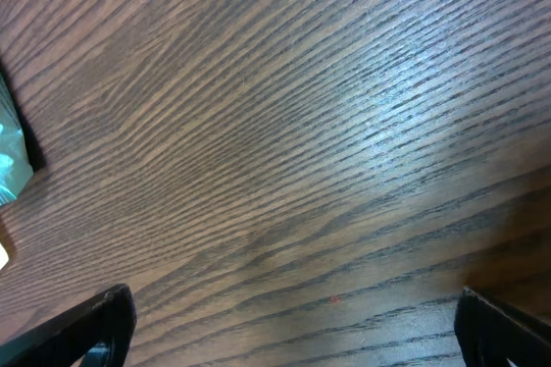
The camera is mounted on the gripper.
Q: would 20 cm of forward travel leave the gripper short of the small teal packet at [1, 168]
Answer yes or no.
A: No.
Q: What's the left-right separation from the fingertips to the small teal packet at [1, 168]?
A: Around 16.0 cm left.
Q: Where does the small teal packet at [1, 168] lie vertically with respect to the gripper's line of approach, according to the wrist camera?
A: A correction of 0.4 cm up.
